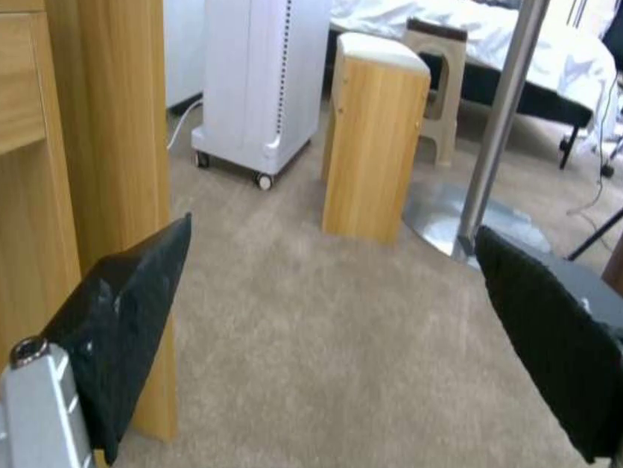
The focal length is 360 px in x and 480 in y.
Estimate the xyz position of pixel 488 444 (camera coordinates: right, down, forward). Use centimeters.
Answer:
(31.9, 28.4, 64.8)

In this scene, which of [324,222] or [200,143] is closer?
[324,222]

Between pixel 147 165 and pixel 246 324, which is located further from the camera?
pixel 246 324

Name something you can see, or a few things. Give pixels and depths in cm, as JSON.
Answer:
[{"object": "wooden box", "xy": [374, 139], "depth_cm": 97.7}]

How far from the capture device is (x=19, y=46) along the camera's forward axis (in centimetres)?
27.1

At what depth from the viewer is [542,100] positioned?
2.045 metres

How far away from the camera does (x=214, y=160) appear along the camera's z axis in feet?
4.267

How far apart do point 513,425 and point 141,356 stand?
0.776 meters

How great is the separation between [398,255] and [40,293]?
2.818 ft

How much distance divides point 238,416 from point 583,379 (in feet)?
1.965

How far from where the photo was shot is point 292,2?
105.0 centimetres

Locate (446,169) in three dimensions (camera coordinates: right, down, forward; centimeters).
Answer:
(61.2, -21.8, 165.7)

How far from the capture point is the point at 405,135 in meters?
0.977

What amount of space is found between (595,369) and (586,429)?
0.010 m

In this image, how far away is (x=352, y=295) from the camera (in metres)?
0.881

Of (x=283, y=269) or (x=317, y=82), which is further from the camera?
(x=317, y=82)

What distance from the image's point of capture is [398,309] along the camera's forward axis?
0.873 meters

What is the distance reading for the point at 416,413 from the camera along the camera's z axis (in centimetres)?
66.6
